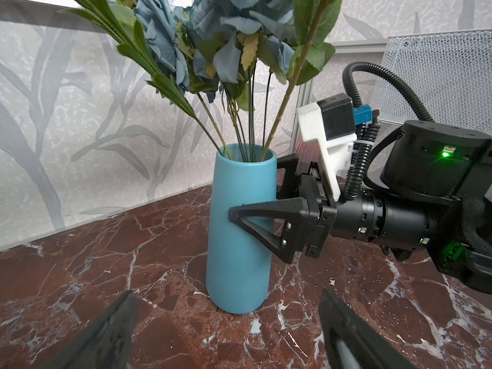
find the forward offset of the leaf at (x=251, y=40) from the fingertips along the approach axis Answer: 5.4 inches
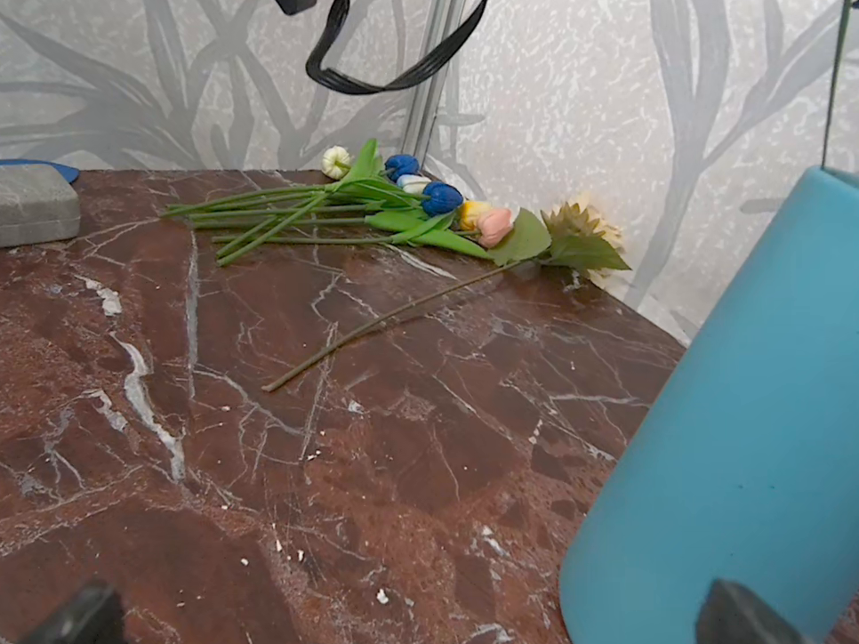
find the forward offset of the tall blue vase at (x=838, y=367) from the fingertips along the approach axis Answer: 3.7 inches
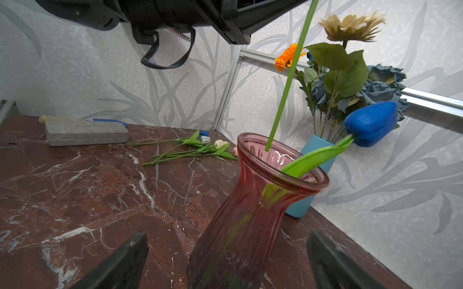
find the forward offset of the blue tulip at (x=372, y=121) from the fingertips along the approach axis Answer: 3.2 inches
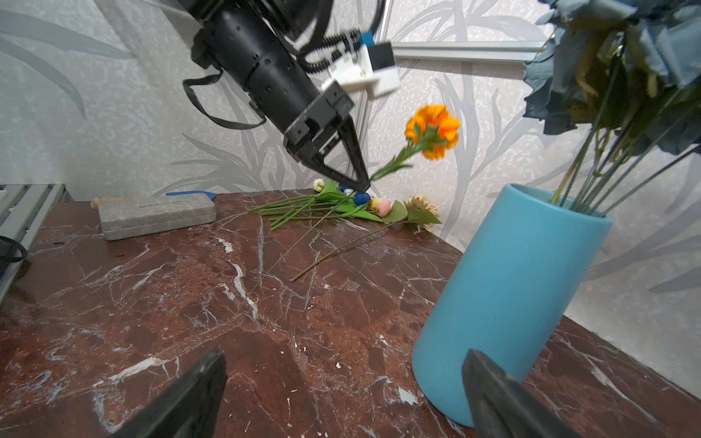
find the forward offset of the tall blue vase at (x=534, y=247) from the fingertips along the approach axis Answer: 3.5 inches
